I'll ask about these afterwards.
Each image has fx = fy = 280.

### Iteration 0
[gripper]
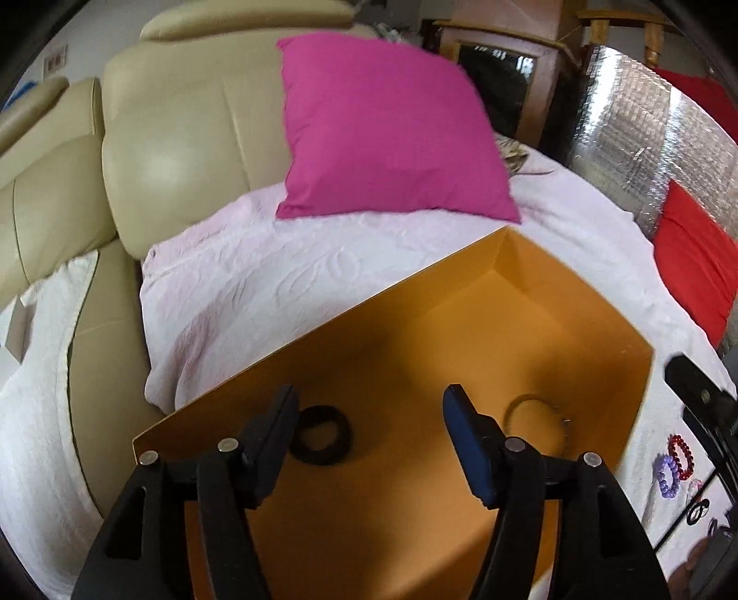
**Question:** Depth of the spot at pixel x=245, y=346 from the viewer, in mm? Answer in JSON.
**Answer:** {"value_mm": 231}


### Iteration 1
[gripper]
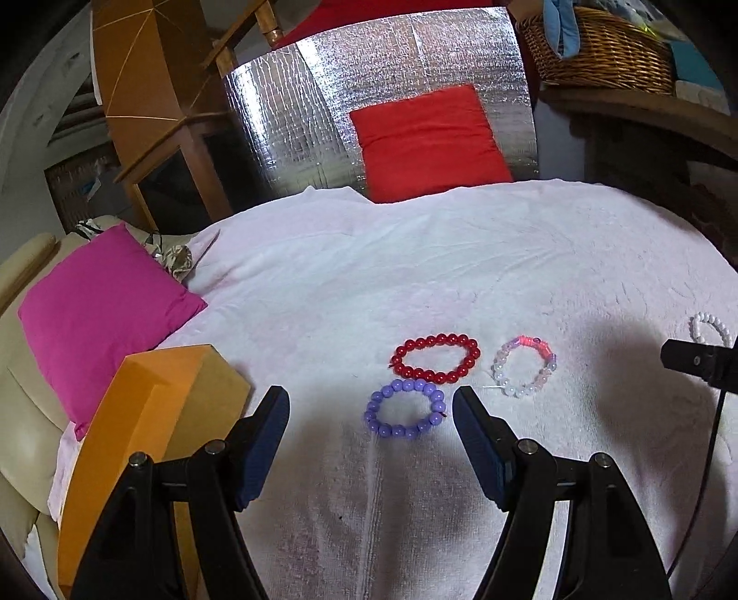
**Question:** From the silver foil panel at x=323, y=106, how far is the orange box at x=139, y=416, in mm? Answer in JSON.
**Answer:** {"value_mm": 958}

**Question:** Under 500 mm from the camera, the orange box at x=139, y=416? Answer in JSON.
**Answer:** {"value": true}


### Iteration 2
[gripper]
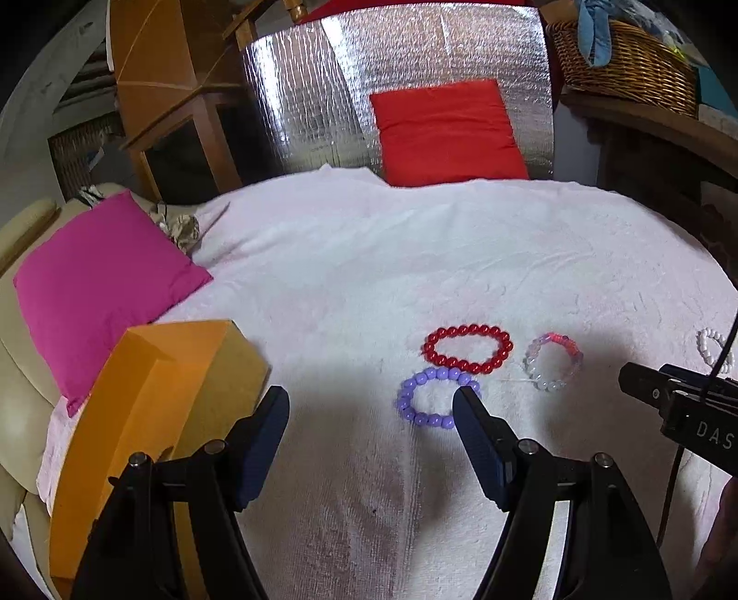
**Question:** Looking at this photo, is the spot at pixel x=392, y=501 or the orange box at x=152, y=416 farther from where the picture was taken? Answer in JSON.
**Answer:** {"value": "orange box at x=152, y=416"}

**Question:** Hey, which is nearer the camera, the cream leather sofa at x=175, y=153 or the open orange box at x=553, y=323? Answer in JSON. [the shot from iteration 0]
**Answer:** {"value": "open orange box"}

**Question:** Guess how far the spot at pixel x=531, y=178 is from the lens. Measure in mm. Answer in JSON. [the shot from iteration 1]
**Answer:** {"value_mm": 797}

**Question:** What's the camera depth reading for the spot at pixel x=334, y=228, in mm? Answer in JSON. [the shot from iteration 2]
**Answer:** {"value_mm": 482}

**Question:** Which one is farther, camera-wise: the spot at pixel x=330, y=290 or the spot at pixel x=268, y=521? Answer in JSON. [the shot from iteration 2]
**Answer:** {"value": "spot at pixel x=330, y=290"}

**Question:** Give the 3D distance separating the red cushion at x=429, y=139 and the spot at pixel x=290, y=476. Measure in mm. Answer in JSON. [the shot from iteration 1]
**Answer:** {"value_mm": 808}

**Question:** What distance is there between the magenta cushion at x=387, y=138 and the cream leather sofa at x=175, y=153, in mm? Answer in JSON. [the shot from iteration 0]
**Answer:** {"value_mm": 313}

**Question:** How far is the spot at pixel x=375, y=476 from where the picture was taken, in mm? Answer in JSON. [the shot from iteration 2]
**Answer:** {"value_mm": 160}

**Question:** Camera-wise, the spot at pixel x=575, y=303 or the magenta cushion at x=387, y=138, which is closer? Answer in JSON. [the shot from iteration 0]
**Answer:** {"value": "spot at pixel x=575, y=303"}

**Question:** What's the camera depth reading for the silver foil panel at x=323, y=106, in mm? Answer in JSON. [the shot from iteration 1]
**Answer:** {"value_mm": 737}

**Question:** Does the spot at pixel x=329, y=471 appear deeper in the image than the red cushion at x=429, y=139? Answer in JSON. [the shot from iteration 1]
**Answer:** {"value": false}

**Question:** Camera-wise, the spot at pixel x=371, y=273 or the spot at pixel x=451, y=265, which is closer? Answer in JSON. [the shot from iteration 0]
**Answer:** {"value": "spot at pixel x=451, y=265"}

